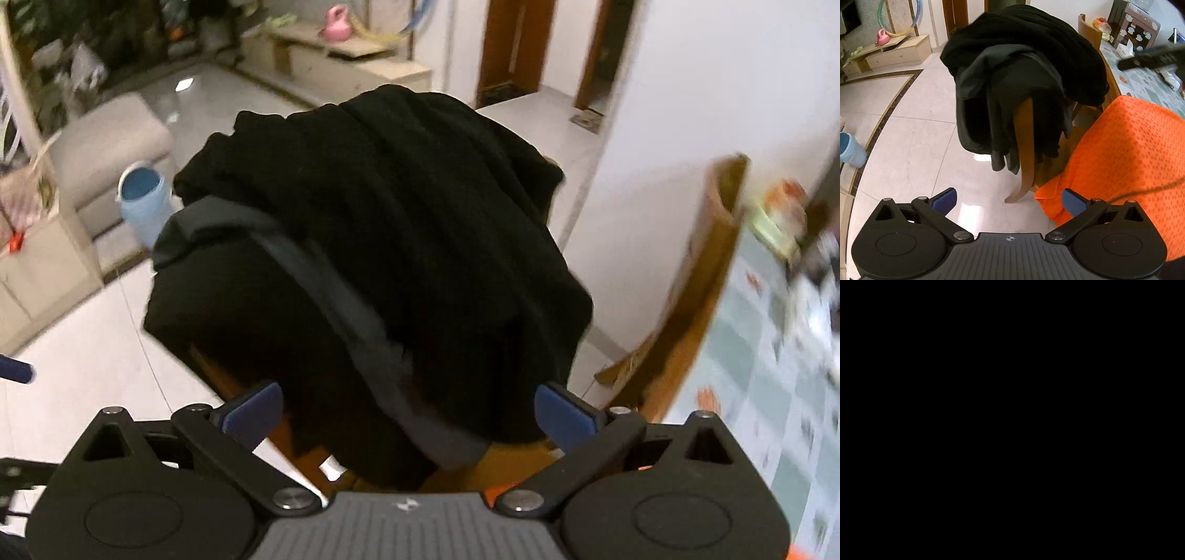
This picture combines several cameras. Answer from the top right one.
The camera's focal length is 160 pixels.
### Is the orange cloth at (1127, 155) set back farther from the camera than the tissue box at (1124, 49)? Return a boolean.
false

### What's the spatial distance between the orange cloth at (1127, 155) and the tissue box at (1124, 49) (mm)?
about 666 mm

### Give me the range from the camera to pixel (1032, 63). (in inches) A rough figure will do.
about 9 in

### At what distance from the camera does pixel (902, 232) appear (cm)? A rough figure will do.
about 5 cm

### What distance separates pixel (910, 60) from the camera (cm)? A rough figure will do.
about 173 cm

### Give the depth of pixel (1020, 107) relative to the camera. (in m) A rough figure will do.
about 0.25 m

